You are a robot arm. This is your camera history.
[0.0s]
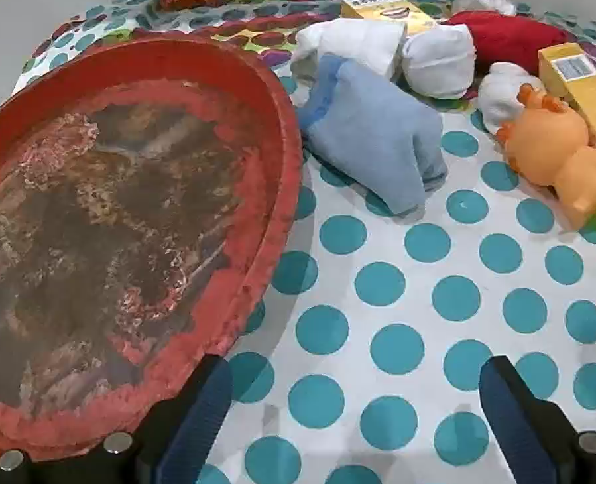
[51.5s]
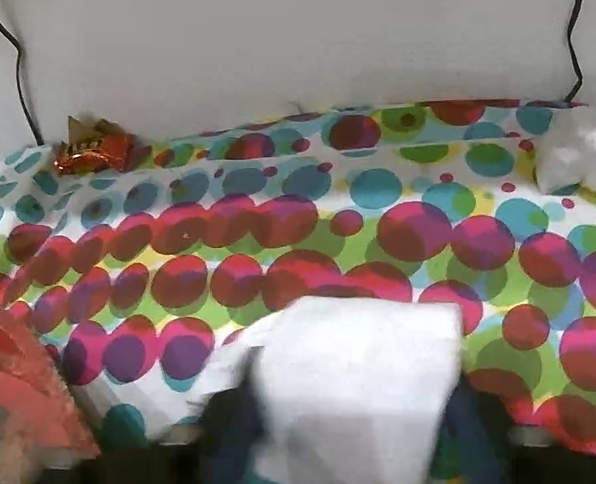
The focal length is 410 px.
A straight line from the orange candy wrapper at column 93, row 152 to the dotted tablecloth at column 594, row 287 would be thirty centimetres long.
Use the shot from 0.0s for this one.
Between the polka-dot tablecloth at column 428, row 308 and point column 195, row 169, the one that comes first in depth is the polka-dot tablecloth at column 428, row 308.
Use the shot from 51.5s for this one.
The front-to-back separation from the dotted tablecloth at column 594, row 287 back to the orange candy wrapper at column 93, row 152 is thirteen centimetres.
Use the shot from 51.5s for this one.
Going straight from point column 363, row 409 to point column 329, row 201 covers eleven centimetres.
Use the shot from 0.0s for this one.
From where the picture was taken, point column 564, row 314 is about seventeen centimetres away.
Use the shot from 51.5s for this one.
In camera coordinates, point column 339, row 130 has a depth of twenty-two centimetres.
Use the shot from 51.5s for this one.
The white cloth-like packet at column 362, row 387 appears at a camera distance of ten centimetres.
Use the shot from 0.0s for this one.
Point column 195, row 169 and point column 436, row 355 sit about eighteen centimetres from each other.
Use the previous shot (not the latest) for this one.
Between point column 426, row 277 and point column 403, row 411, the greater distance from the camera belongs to point column 426, row 277.
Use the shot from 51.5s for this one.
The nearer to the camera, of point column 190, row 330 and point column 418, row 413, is point column 418, row 413.
